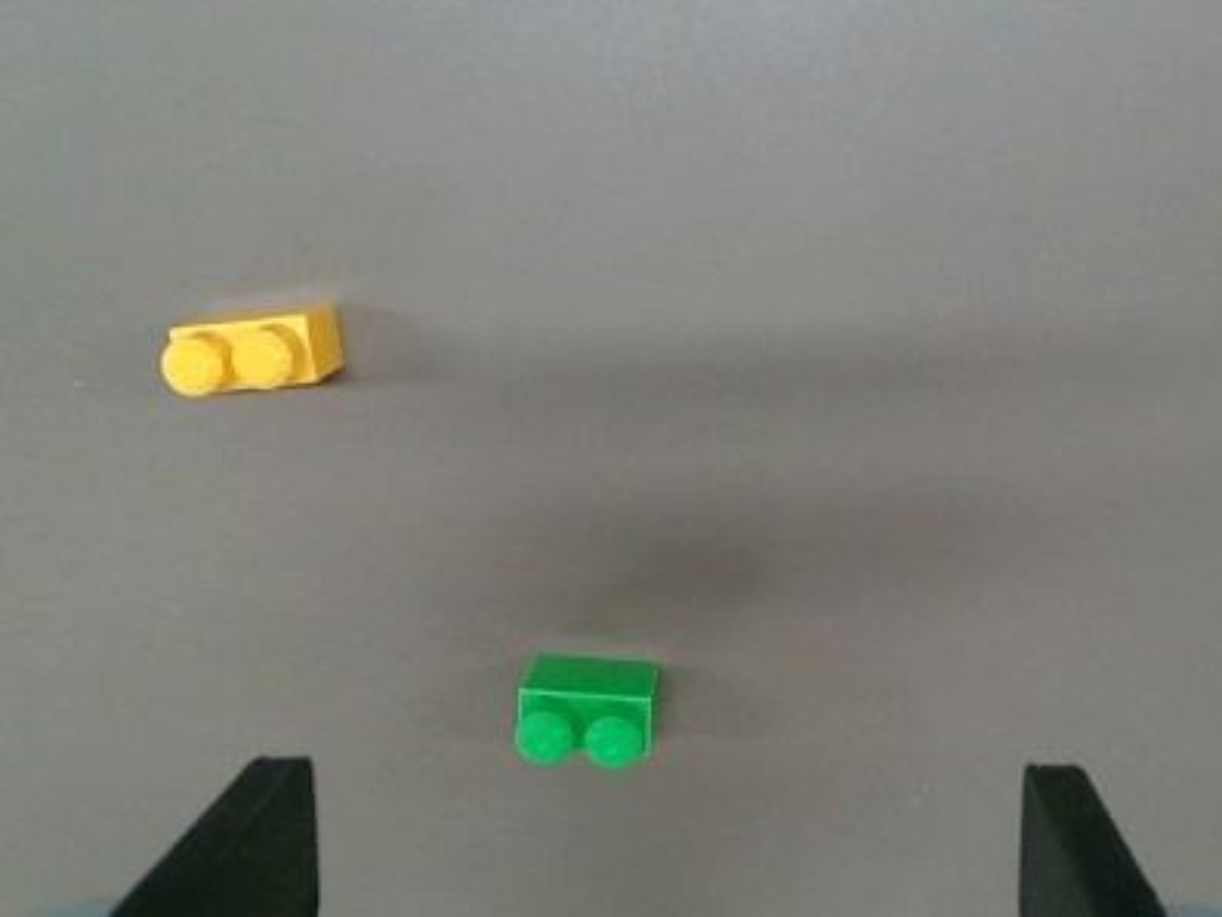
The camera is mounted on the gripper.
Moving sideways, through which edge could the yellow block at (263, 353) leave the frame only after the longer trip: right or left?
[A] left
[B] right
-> B
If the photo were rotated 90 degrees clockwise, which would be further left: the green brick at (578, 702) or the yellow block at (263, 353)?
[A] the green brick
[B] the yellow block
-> A
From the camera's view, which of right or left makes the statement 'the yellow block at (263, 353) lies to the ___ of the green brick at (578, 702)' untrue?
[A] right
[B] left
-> A
